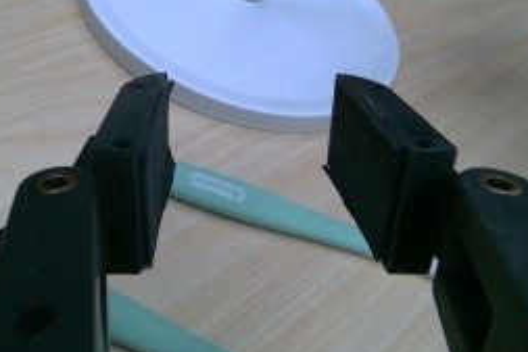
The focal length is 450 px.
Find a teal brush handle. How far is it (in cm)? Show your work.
Location: (232, 198)
Endpoints: (267, 227), (278, 196)
Apparent span = √((278 - 267)² + (227 - 196)²) = 33 px
Real span ≈ 1.4 cm
Distance from the camera = focal length × real span / apparent span = 450 × 1.4 / 33 = 19.1 cm
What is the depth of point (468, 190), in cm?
7.1
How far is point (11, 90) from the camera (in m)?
0.201
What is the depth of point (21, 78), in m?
0.207
